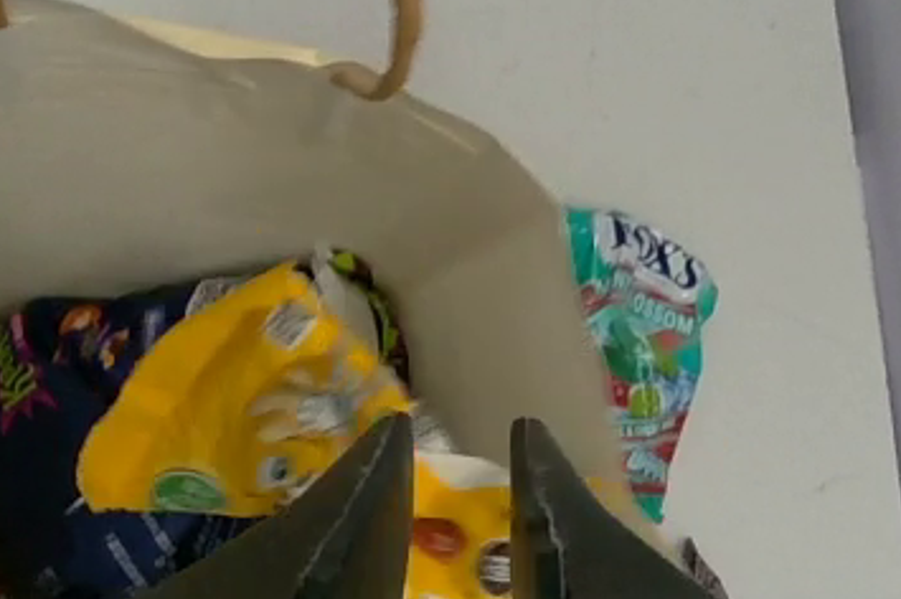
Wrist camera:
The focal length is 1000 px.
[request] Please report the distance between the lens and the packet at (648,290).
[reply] about 21.1 inches
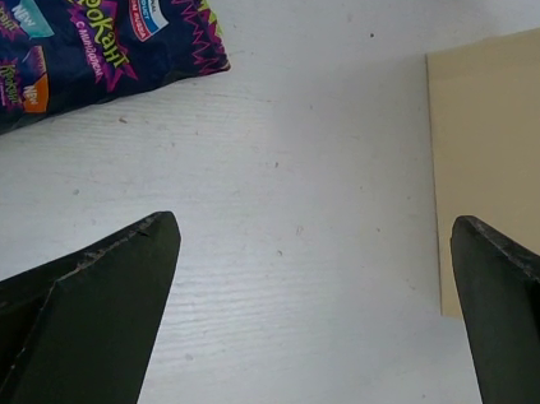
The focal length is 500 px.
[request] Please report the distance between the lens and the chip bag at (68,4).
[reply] about 8.2 inches
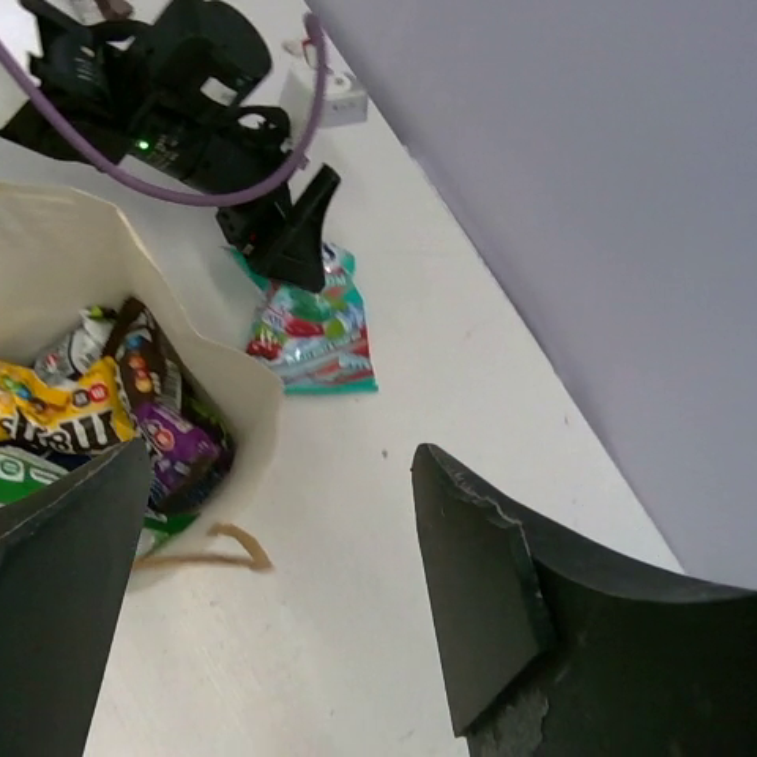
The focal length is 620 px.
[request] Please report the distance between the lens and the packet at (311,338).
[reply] about 21.7 inches
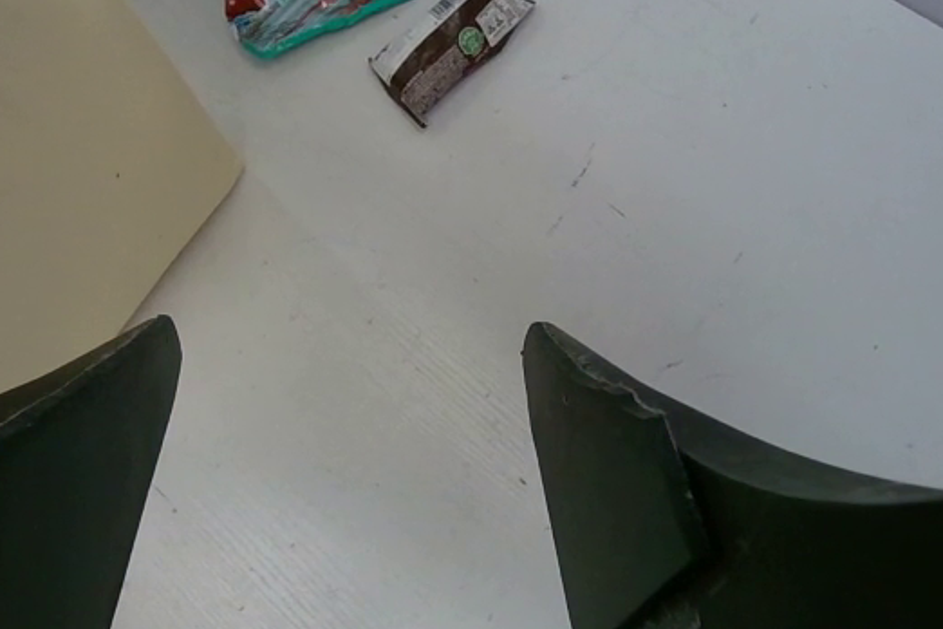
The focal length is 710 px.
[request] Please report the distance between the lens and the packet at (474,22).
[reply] about 17.7 inches
